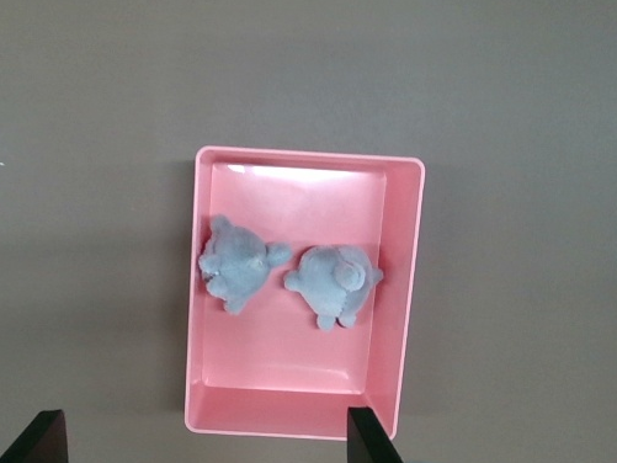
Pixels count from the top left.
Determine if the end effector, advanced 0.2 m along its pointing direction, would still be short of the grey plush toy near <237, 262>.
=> Yes
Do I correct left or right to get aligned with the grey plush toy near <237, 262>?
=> Right
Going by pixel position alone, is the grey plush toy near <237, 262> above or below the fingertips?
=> Above
